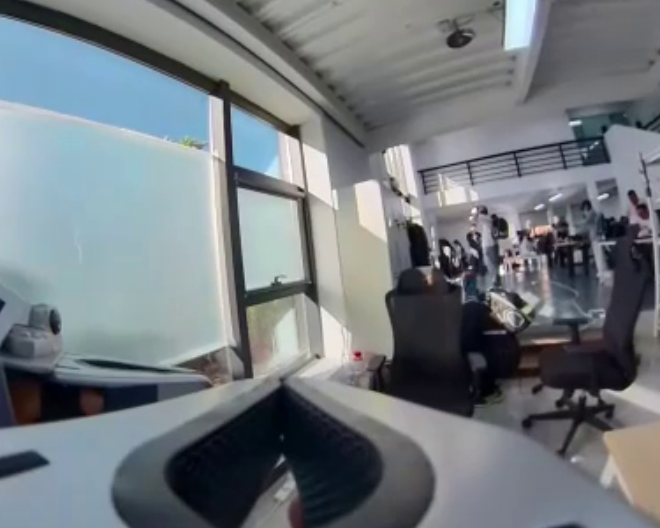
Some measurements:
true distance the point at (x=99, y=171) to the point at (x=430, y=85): 2.79m
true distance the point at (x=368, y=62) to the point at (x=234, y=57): 1.15m
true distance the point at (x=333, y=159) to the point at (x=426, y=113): 1.38m
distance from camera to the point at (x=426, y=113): 2.72m
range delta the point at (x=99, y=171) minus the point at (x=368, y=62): -0.98m
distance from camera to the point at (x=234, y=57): 1.26m
